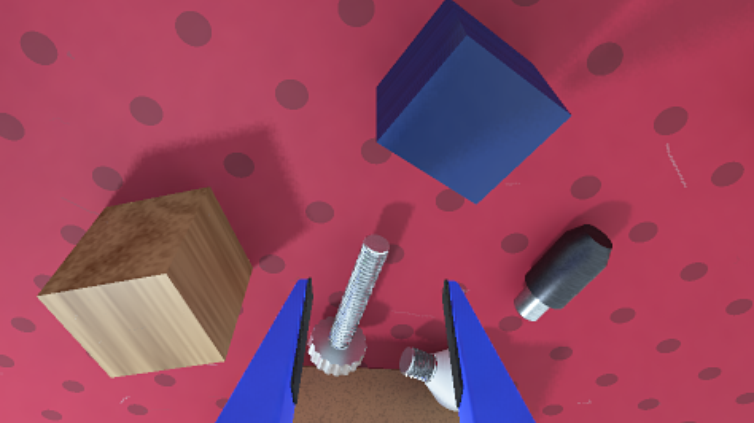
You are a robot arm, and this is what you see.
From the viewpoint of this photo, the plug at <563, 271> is 16.9 centimetres away.
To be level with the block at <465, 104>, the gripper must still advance 2.0 centimetres.
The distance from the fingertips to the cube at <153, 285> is 6.7 centimetres.
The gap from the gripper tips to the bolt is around 8.3 centimetres.
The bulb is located 10.2 centimetres from the end effector's fingertips.
